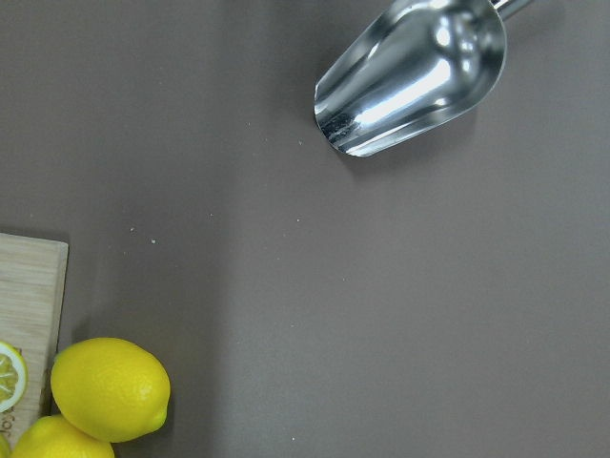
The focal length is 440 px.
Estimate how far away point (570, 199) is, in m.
0.366
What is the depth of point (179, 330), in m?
0.360
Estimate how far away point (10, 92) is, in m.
0.352
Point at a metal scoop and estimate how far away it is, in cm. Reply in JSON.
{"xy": [429, 59], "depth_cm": 33.7}
